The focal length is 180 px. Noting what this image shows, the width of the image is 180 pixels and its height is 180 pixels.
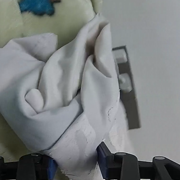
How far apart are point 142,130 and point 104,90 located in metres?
0.360

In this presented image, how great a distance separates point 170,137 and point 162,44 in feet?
0.881

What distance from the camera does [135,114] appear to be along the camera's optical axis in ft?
1.537

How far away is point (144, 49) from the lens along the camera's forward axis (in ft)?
1.661

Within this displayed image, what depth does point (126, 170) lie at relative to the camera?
8.3 cm

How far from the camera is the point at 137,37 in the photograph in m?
0.521

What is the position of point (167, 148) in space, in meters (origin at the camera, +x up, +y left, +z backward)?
(-0.151, -0.210, -0.429)

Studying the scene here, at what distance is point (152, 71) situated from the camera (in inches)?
19.16

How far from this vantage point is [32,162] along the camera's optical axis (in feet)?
0.286

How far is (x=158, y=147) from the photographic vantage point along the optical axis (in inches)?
17.17

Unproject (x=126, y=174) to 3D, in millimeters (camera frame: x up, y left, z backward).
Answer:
(-40, -18, -78)

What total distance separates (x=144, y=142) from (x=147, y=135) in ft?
0.066

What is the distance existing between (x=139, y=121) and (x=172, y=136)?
0.103 metres

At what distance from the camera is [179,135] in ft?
1.396
